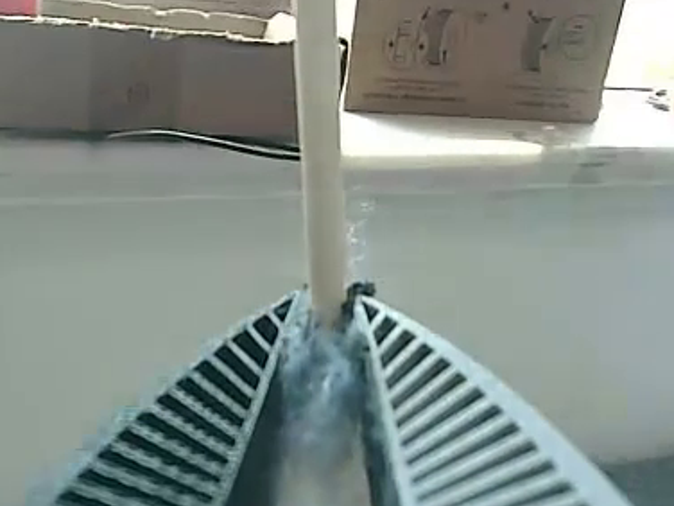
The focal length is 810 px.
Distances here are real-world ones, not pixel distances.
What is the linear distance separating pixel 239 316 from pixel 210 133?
5.02 inches

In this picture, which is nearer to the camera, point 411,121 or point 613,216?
point 411,121

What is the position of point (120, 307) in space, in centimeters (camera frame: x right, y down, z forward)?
(-11.6, 2.9, 43.8)

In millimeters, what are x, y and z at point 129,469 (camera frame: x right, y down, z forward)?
(-24, 25, 97)

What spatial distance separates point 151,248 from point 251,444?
33.9cm

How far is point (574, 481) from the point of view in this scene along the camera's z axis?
9.2 cm

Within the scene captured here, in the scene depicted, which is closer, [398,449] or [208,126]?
[398,449]

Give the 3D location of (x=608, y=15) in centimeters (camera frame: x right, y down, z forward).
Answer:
(17.5, -15.3, 51.1)

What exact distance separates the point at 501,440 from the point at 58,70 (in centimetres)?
30.4

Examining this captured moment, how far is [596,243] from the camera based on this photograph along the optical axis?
56.5 centimetres

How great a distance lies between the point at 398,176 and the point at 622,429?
0.337 metres

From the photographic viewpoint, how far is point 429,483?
0.314 feet

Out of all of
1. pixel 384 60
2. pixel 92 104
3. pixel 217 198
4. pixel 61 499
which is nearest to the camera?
pixel 61 499

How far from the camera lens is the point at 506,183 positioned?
477mm

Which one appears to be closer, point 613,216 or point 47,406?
point 47,406

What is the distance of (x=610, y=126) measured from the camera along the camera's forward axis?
541mm

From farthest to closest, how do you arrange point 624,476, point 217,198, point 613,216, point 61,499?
point 624,476 > point 613,216 > point 217,198 > point 61,499

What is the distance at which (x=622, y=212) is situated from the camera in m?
0.563

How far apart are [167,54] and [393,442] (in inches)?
11.51

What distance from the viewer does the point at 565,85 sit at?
1.722 feet

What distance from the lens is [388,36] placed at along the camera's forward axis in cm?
47.8

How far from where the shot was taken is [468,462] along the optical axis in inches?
3.83

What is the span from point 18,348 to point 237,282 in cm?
11.8
